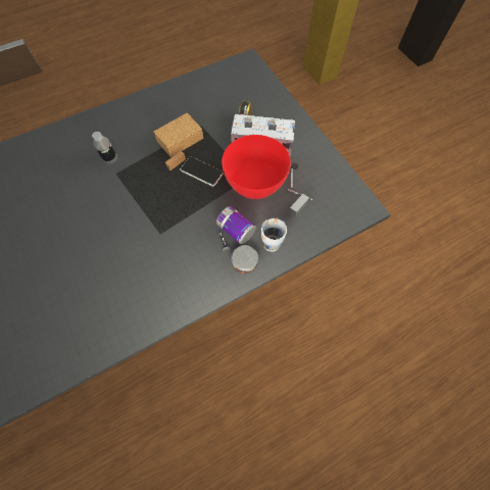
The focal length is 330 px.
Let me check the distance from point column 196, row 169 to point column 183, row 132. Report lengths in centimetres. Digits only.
14.8
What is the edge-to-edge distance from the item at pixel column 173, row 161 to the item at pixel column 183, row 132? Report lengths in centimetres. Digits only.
2.1
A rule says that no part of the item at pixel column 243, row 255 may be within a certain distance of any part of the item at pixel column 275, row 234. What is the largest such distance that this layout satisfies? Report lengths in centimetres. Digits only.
3.1
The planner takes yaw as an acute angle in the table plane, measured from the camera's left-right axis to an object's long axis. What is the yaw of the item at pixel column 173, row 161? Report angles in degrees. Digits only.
45
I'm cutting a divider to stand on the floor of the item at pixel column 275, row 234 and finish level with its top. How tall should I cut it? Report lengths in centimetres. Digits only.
10.7
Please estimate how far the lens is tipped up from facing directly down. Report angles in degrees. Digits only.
24
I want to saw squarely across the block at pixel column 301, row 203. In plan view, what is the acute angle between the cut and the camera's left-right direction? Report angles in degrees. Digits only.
41
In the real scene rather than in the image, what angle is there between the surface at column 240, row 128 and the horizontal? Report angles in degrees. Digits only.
0
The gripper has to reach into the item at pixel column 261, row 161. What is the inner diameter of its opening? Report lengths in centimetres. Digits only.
22.0
